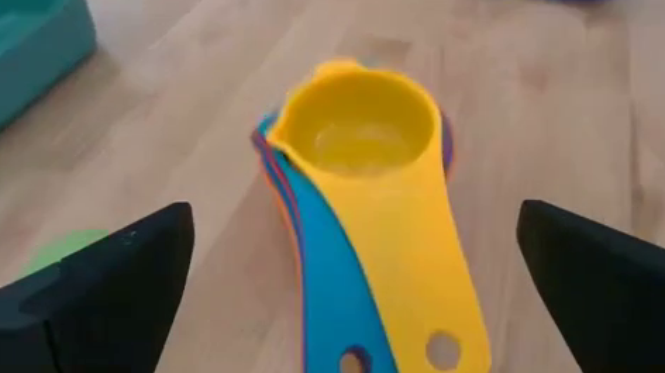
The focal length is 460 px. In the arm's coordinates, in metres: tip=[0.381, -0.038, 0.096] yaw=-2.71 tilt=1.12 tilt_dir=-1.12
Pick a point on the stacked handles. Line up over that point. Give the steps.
Stacked handles: pixel (389, 313)
Spot straight below the gripper: (354, 318)
Offset right in the picture ≈ 0.012 m
Offset up in the picture ≈ 0.001 m
Picture right, in the arm's axes = (cos(yaw), sin(yaw)) = (cos(-2.71), sin(-2.71)) = (-0.908, -0.418)
Picture up, in the arm's axes = (-sin(yaw), cos(yaw)) = (0.418, -0.908)
Move = offset right · picture right + offset up · picture up = 0.012 · (-0.908, -0.418) + 0.001 · (0.418, -0.908) = (-0.010, -0.006) m
Target = tip + move = (0.381, -0.038) + (-0.010, -0.006) = (0.371, -0.044) m
Distance to move = √((-0.010)² + (-0.006)²) = 0.012 m
Lined up before the move (within 0.02 m)? 0.012 < 0.02, so yes
